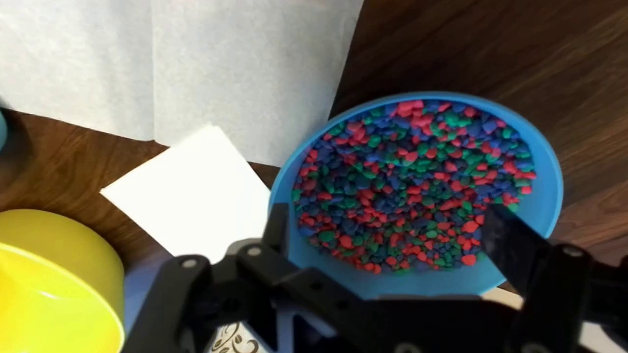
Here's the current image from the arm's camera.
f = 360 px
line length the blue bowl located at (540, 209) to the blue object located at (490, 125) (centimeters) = 7.2
